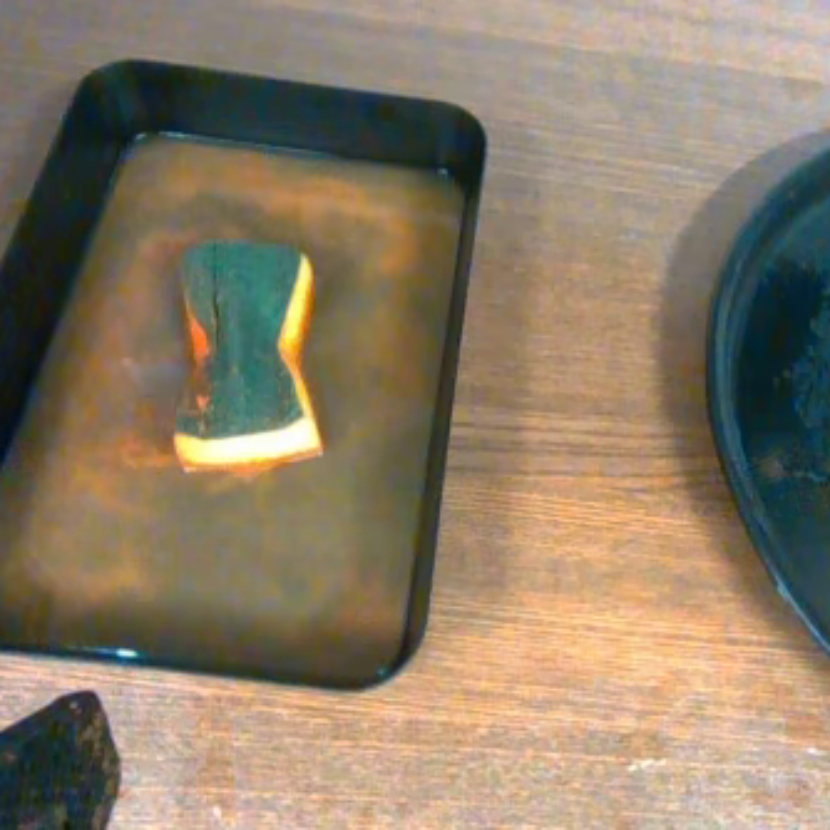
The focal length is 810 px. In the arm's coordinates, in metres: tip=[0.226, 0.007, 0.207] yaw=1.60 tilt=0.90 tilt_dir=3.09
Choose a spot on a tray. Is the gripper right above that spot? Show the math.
Tray: at (36, 560)
Going straight down, the gripper lands at: (450, 798)
Gap right in the image ≈ -0.162 m
Gap up in the image ≈ 0.082 m
Image right, in the arm's axes = (cos(yaw), sin(yaw)) = (cos(1.60), sin(1.60)) = (-0.029, 1.000)
Image up, in the arm's axes = (-sin(yaw), cos(yaw)) = (-1.000, -0.029)
Move = gap right × image right + gap up × image up = -0.162 × (-0.029, 1.000) + 0.082 × (-1.000, -0.029) = (-0.077, -0.164) m
New position = tip + move = (0.226, 0.007) + (-0.077, -0.164) = (0.149, -0.157) m
Distance to move = √((-0.077)² + (-0.164)²) = 0.181 m
Lined up (within 0.02 m)? 0.181 ≥ 0.02, so no
